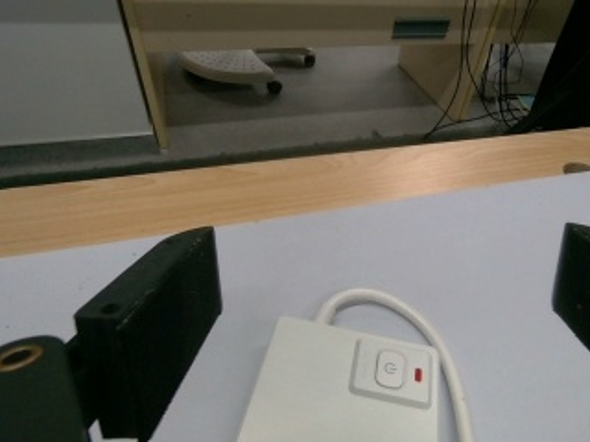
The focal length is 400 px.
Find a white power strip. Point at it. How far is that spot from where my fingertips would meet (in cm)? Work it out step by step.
Where the fingertips would meet: at (377, 247), depth ≈ 11.4 cm
White power strip: at (347, 383), depth ≈ 18.7 cm
Ahead = object depth − fingertip depth = 18.7 − 11.4 = 7.3 cm
Right of the fingertips ≈ -0.8 cm
Down from the fingertips ≈ 6.9 cm
Distance = √(ahead² + right² + down²) = √(7.3² + (-0.8)² + 6.9²) = 10.1 cm
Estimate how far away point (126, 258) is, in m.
0.254
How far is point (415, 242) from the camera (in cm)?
29.4
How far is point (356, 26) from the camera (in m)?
1.289
